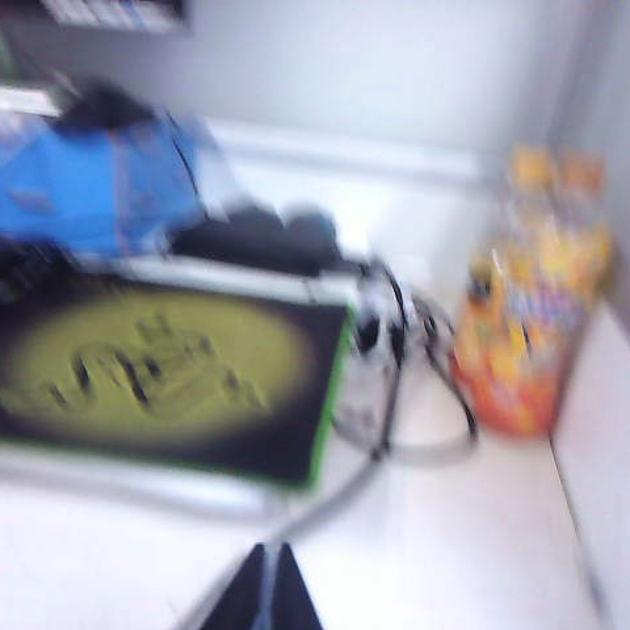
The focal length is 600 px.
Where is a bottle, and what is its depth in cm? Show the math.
Pixel: (538, 261)
Edge pixels: (485, 424), (573, 157)
Size in the image = √((573 − 485)² + (424 − 157)²) = 281 px
True size ≈ 21.4 cm
Distance from the camera = focal length × true size ÷ size in the image = 600 × 21.4 ÷ 281 = 45.7 cm
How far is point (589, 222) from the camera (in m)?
0.413
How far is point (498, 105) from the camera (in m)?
0.673
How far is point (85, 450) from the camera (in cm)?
32.8
